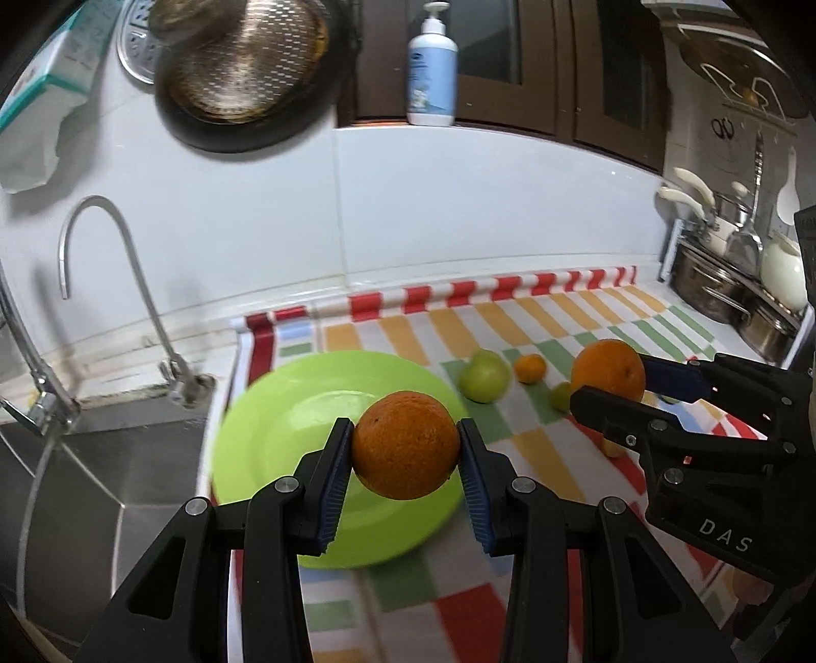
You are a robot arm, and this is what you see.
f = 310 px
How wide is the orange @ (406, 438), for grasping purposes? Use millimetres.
About 37 mm across.
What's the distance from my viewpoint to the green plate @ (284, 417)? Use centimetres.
Approximately 27.0 cm.
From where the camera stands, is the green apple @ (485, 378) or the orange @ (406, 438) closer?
The orange.
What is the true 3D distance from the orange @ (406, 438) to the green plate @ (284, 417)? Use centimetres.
roughly 20.8 cm
